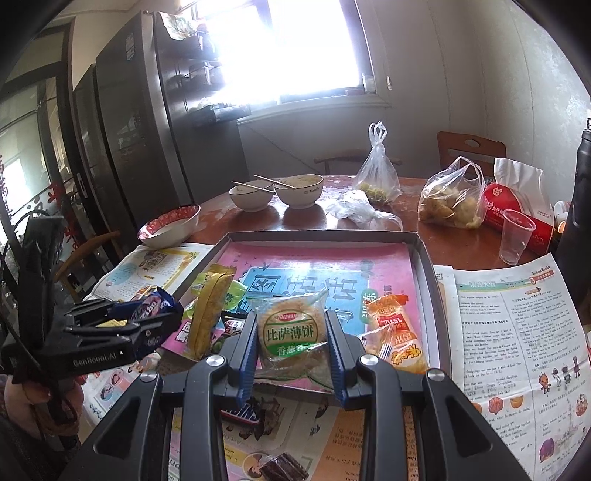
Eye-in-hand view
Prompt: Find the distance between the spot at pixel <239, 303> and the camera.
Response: 27.5 cm.

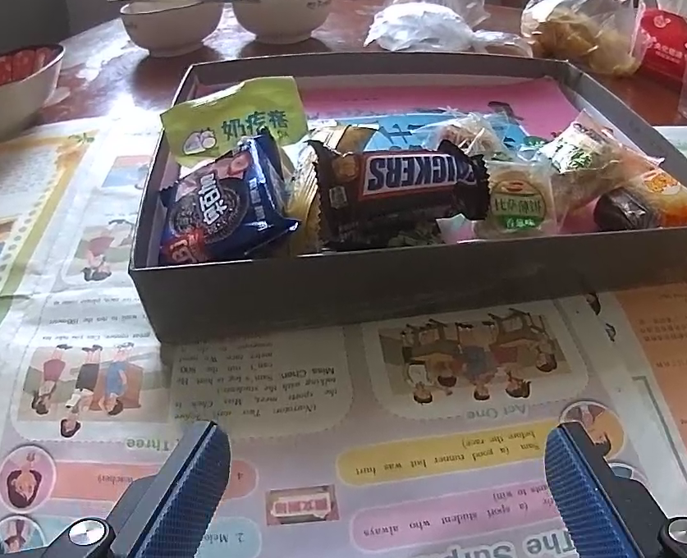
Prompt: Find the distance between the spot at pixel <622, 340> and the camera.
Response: 20.4 cm.

